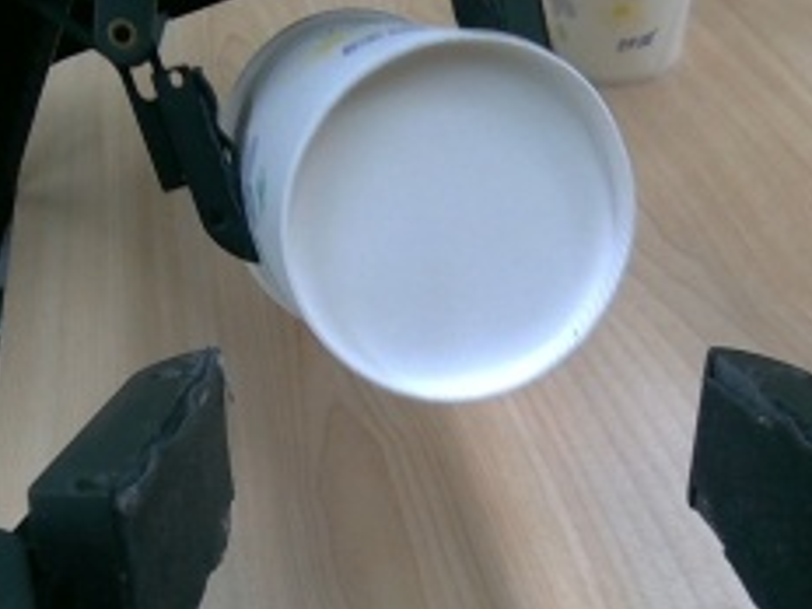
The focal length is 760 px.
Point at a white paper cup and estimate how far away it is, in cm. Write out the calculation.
Pixel: (442, 176)
Edge pixels: (390, 385), (456, 34)
Size in pixels = sqrt((456 - 390)^2 + (385 - 34)^2) = 357 px
Real size: about 5.2 cm
Distance = focal length * real size / size in pixels = 760 * 5.2 / 357 = 11.1 cm
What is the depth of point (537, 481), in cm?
21.9
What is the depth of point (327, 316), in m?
0.115
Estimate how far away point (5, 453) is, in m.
0.270
